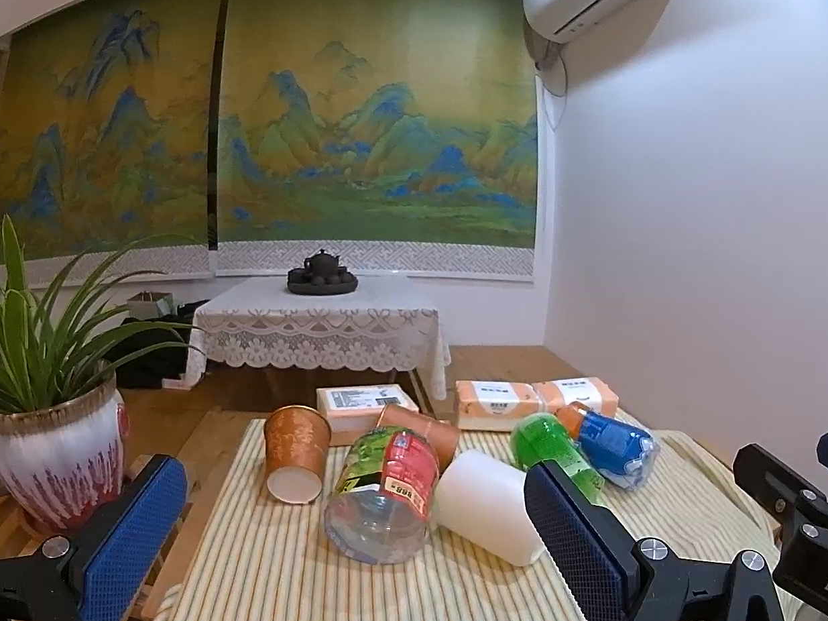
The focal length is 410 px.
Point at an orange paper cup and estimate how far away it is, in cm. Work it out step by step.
Pixel: (296, 453)
Edges: (265, 455), (327, 455)
Span in the image = 327 − 265 = 62 px
Actual span ≈ 6.0 cm
Distance from the camera = focal length × actual span ÷ span in the image = 410 × 6.0 ÷ 62 = 39.7 cm
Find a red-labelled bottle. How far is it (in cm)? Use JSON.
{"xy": [388, 493], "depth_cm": 28.1}
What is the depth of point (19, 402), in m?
0.271
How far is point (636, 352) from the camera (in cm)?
119.3
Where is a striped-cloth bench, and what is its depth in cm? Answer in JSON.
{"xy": [355, 617], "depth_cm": 24.8}
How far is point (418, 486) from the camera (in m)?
0.304
